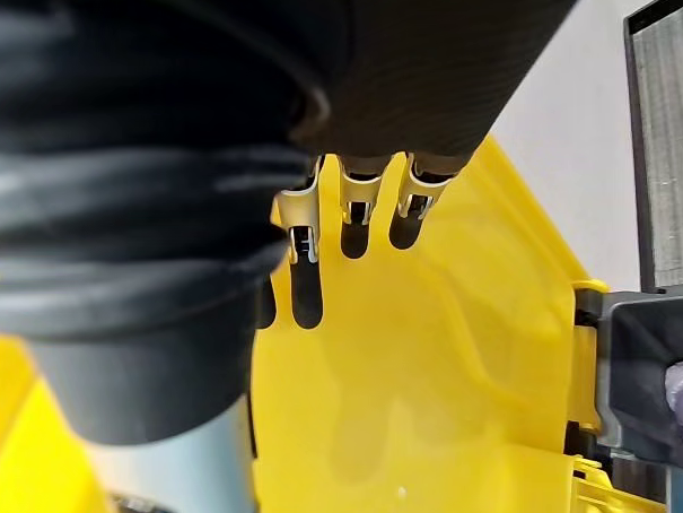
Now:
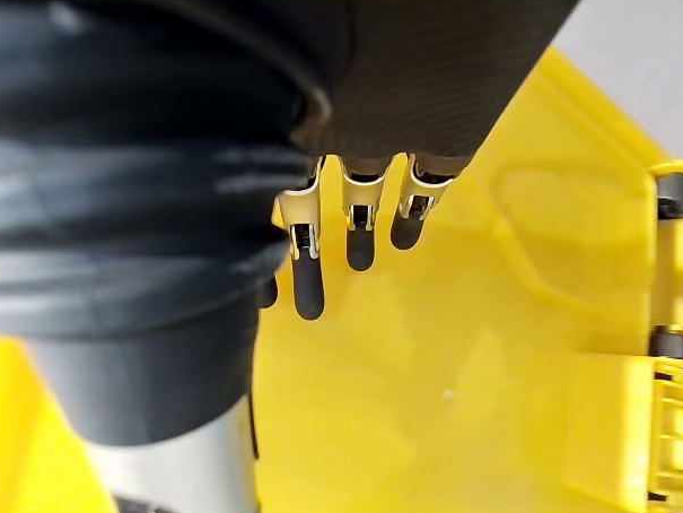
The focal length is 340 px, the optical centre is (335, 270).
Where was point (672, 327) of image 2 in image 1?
[584, 425]
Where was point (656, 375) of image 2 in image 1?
[574, 473]
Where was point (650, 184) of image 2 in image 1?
[570, 294]
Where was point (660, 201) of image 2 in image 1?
[578, 311]
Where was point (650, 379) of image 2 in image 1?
[570, 476]
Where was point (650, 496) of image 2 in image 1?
out of view
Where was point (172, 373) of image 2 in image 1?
on the gripper
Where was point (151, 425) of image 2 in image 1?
on the gripper
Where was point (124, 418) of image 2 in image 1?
on the gripper
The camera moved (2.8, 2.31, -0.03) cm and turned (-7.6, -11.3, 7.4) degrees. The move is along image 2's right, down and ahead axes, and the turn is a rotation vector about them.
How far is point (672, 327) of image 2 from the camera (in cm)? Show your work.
In image 1: (584, 425)
Lens distortion: small
Corrected for the turn = (584, 425) rotated by (7.6, 11.3, -7.4) degrees = (708, 355)
Shift in x = 708 - 672 = 36 px
Pixels from centre = 708 - 335 = 373 px
Depth = (focal length · move right - pixels from centre · move ahead) / shift = (340 · 2.8 - 373 · (-0.03)) / 36 = (952 - (-11.19)) / 36 = 963.19 / 36 = 26.8 cm
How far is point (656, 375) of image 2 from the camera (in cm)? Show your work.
In image 1: (574, 473)
Lens distortion: small
Corrected for the turn = (574, 473) rotated by (7.6, 11.3, -7.4) degrees = (695, 407)
Shift in x = 695 - 656 = 39 px
Pixels from centre = 695 - 335 = 360 px
Depth = (focal length · move right - pixels from centre · move ahead) / shift = (340 · 2.8 - 360 · (-0.03)) / 39 = (952 - (-10.8)) / 39 = 962.8 / 39 = 24.7 cm
